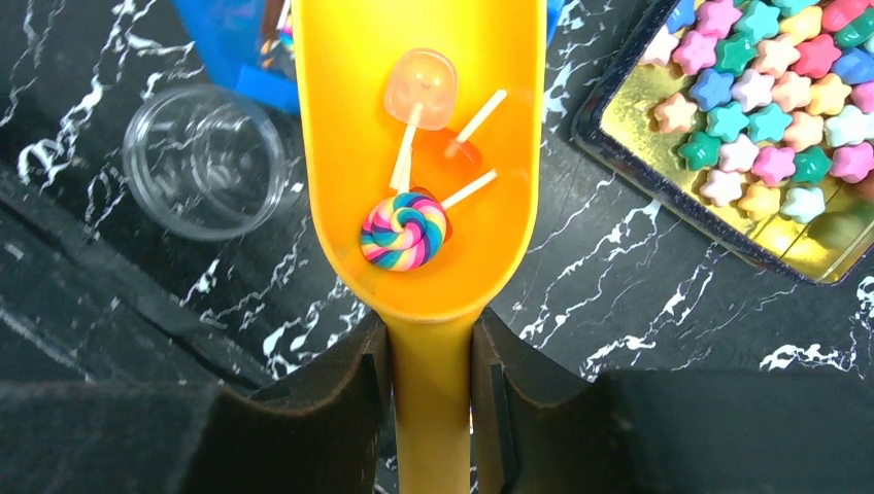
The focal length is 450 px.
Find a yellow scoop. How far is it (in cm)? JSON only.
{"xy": [356, 35], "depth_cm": 11.7}
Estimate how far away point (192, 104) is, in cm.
29.0
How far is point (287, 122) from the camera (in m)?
0.290
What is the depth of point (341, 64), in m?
0.116
